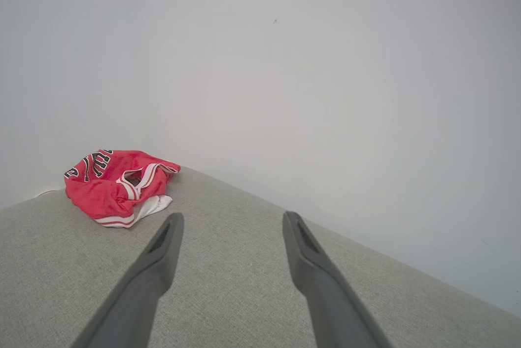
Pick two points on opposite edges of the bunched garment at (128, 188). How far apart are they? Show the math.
Physical size ≈ 16.7 cm
Edges: (65, 187), (165, 190)
Size in pixels = √((165 − 65)² + (190 − 187)²) = 100 px
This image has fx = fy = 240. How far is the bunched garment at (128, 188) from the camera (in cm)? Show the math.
Depth = focal length × physical size / size in pixels = 240 × 16.7 / 100 = 40.1 cm
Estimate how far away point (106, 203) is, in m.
0.374
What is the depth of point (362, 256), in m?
0.371
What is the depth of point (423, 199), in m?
0.450
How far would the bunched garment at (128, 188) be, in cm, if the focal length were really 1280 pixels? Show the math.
Depth = focal length × physical size / size in pixels = 1280 × 16.7 / 100 = 213.8 cm
